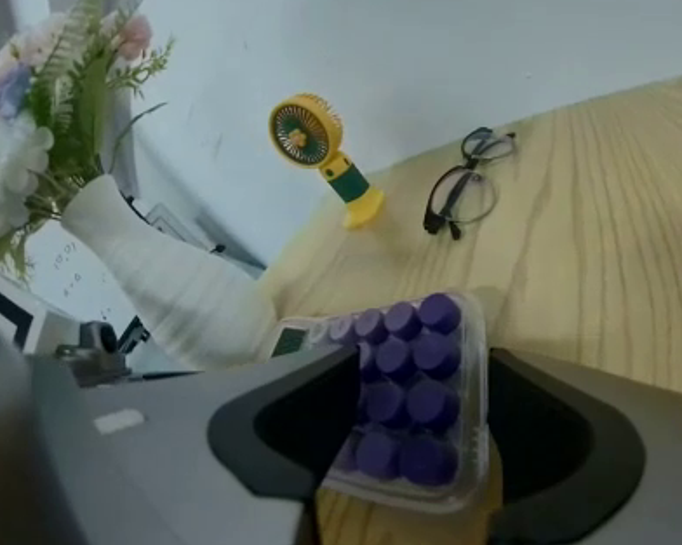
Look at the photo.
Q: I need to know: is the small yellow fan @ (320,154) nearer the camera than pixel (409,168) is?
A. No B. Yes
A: B.
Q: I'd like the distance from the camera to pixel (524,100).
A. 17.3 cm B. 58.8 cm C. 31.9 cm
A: A.
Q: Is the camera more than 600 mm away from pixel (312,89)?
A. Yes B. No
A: B.
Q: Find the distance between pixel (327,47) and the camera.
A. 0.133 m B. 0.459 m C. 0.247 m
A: C.
